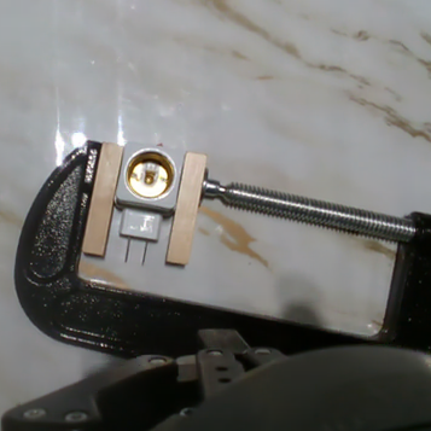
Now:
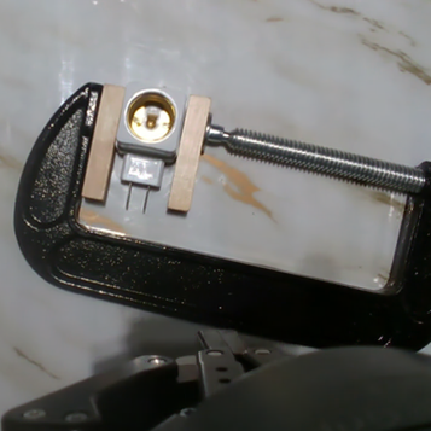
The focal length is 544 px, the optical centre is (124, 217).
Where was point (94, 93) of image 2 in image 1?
[93, 151]
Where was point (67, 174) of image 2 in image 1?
[66, 229]
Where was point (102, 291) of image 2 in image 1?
[103, 344]
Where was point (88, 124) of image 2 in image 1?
[87, 181]
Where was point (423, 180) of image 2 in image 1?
[413, 230]
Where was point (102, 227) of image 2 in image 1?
[102, 280]
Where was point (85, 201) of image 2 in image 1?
[84, 255]
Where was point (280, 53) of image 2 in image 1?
[271, 108]
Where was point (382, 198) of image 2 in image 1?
[373, 246]
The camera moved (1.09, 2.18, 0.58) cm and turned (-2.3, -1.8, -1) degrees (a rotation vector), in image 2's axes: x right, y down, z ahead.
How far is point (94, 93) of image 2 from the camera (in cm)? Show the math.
Same point in image 1: (93, 151)
Lens distortion: small
Corrected for the turn = (93, 151) rotated by (2.3, 1.8, 1) degrees = (111, 128)
Disparity in y = 128 − 93 = 35 px
Pixels from centre = 128 − 217 = -89 px
Depth = (focal length × move down − pixels from centre × move ahead) / disparity = (544 × 2.18 − (-89) × 0.58) / 35 = (1185.92 − (-51.62)) / 35 = 1237.54 / 35 = 35.4 cm
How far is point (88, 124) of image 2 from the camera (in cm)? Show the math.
Same point in image 1: (87, 181)
Lens distortion: small
Corrected for the turn = (87, 181) rotated by (2.3, 1.8, 1) degrees = (105, 159)
Disparity in y = 159 − 124 = 35 px
Pixels from centre = 159 − 217 = -58 px
Depth = (focal length × move down − pixels from centre × move ahead) / disparity = (544 × 2.18 − (-58) × 0.58) / 35 = (1185.92 − (-33.64)) / 35 = 1219.56 / 35 = 34.8 cm
